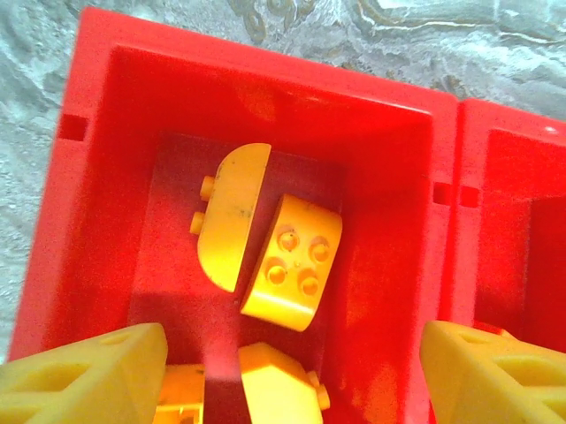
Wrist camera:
Query: please estimate depth for the red tray at column 98, row 177
[centimetres]
Result: ~10.1 cm
Query: What distance is the spot at pixel column 72, row 193 from the camera at in centimetres?
Result: ~9.1 cm
Query: How far back from the lens is the spot at pixel column 110, row 128 in centimetres?
Result: ~10.3 cm
Query: From the camera, how far is the spot at pixel column 58, row 268 in centimetres?
Result: ~8.9 cm
Query: Give the 3D distance separating the red tray at column 98, row 177 and the spot at pixel column 308, row 322. [centimetres]
Result: ~10.8 cm
Query: Say how much deeper the spot at pixel column 214, row 398 sits than the spot at pixel column 370, row 358. [centimetres]
Result: ~3.7 cm
Query: Say the depth of the spot at pixel column 512, row 145. [centimetres]
Result: ~12.9 cm
